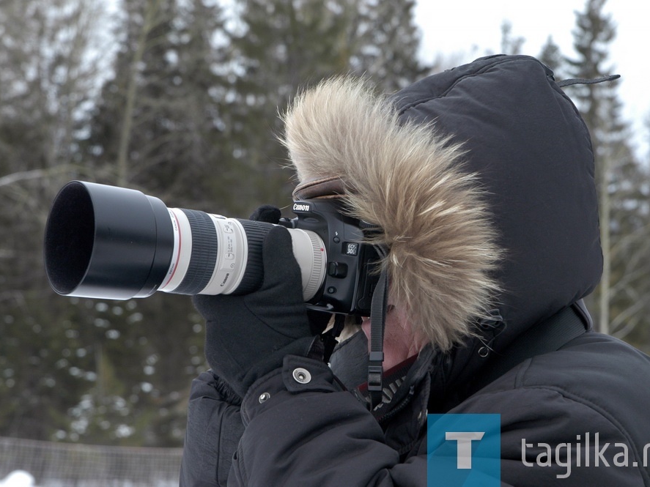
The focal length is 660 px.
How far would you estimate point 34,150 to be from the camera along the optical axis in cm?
1220

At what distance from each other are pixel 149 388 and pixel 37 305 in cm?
247

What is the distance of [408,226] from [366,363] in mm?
295

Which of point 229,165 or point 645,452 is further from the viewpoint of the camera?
point 229,165

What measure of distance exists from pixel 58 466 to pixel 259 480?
7.22m

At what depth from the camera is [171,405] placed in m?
11.2

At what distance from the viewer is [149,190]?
12.1 metres

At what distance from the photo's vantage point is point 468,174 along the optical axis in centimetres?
98

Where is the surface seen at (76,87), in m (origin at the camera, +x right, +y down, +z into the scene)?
(-4.44, -2.79, 11.84)

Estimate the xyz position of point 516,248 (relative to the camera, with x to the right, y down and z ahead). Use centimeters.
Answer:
(28, 1, 97)

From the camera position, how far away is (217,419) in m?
1.07

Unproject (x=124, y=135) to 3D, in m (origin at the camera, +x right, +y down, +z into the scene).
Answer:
(-3.77, -2.03, 12.49)

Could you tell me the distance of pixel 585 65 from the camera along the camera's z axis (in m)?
11.6

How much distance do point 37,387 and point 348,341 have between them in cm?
1164

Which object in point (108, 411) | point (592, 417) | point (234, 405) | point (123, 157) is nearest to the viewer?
point (592, 417)

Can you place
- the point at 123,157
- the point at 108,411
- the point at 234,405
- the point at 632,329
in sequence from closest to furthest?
the point at 234,405 → the point at 108,411 → the point at 123,157 → the point at 632,329

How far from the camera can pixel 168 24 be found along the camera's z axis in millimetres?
12887

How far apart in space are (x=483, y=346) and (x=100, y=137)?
13197mm

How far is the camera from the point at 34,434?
11.5m

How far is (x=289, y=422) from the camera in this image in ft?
2.83

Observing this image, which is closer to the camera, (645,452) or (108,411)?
(645,452)

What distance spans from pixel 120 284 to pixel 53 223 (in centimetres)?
16
